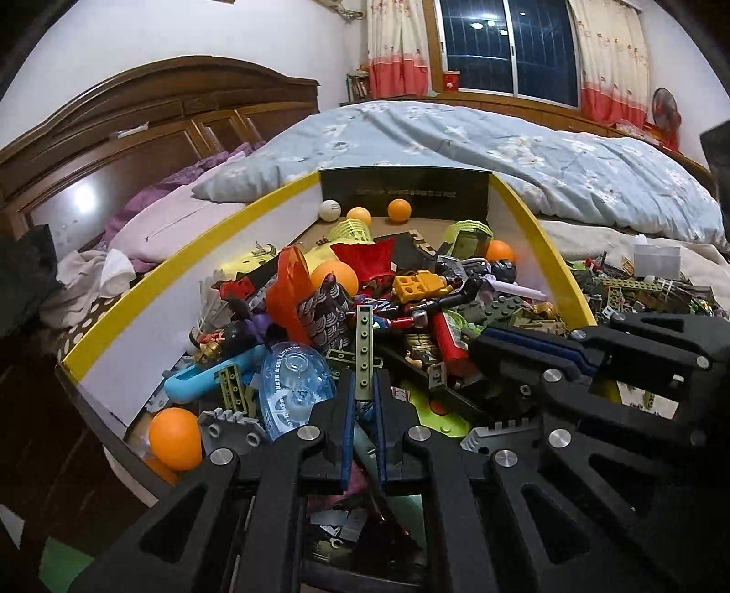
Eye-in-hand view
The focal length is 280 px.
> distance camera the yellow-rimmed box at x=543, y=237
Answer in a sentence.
It's 19.1cm away.
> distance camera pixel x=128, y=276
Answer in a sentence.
It's 38.0cm away.
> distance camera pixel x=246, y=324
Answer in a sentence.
It's 17.6cm away.
